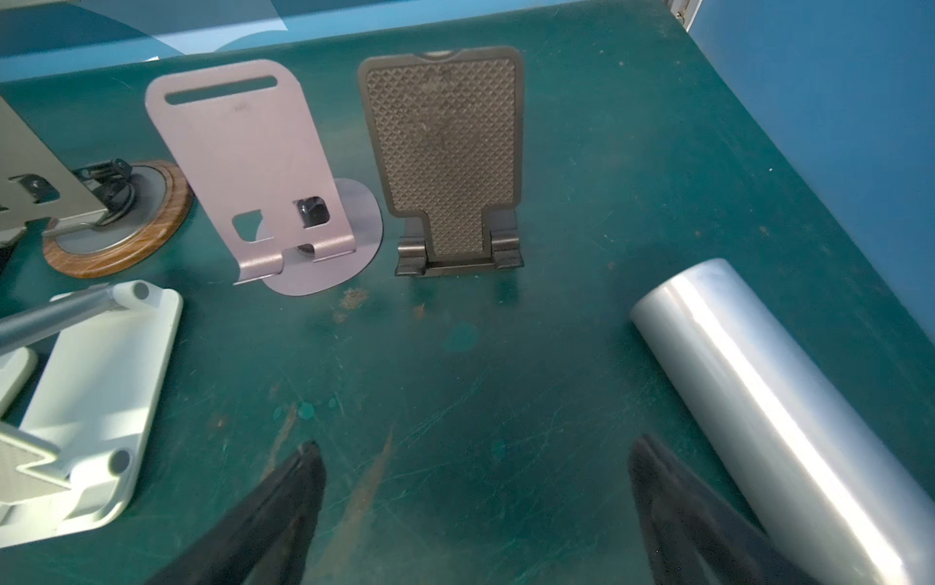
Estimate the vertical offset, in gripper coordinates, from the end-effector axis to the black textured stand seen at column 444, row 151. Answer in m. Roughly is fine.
Up by 0.06 m
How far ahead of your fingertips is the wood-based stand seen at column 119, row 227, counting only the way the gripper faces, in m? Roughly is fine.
Around 0.14 m
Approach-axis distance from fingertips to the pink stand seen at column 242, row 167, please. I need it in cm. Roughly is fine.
Around 9 cm
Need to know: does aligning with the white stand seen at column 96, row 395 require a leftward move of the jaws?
Yes
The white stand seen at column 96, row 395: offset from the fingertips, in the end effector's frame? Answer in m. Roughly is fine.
Left by 0.19 m, then down by 0.04 m, then forward by 0.06 m
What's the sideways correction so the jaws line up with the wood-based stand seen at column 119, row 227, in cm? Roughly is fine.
Left by 23 cm
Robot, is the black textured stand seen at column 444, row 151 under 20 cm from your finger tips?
Yes
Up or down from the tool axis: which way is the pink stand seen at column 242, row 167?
Up
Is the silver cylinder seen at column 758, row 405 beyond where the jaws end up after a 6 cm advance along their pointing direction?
No
